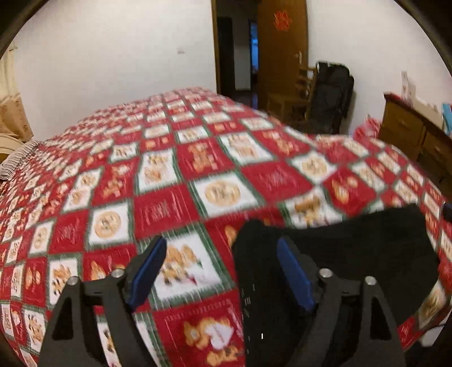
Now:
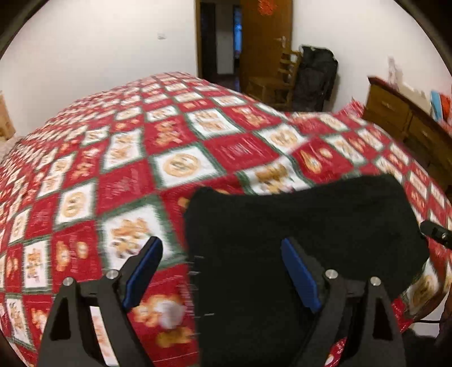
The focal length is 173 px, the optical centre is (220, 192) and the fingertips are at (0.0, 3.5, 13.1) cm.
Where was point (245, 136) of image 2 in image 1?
[279, 164]
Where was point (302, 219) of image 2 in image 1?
[338, 250]
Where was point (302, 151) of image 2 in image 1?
[332, 181]
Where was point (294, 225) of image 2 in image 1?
[328, 256]
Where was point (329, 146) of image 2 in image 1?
[355, 175]
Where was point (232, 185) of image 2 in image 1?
[273, 215]
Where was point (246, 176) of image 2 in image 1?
[286, 207]
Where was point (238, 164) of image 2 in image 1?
[276, 194]
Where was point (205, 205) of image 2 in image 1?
[253, 237]
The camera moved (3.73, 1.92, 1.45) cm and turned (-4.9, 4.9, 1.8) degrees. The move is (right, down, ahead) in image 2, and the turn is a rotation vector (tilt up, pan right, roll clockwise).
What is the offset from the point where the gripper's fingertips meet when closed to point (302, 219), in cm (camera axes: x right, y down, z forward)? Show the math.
In image 1: (338, 250)
Lens distortion: too large to triangulate
Depth by eye ≈ 14.5 cm
Right of the camera ≈ 7.5 cm
Down from the camera ≈ 2.5 cm
From the fingertips = (right, down, depth) − fingertips = (7.5, 2.5, 14.5) − (0.0, 3.5, 13.1) = (7.5, -1.0, 1.4) cm
Would closing now pinch that exact spot? no
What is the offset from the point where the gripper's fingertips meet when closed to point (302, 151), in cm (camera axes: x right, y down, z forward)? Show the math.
In image 1: (332, 181)
Lens distortion: too large to triangulate
Depth by eye ≈ 24.7 cm
Right of the camera ≈ 12.9 cm
Down from the camera ≈ -6.4 cm
From the fingertips = (right, down, depth) − fingertips = (12.9, -6.4, 24.7) − (0.0, 3.5, 13.1) = (12.9, -9.9, 11.6) cm
Would closing now pinch that exact spot? no
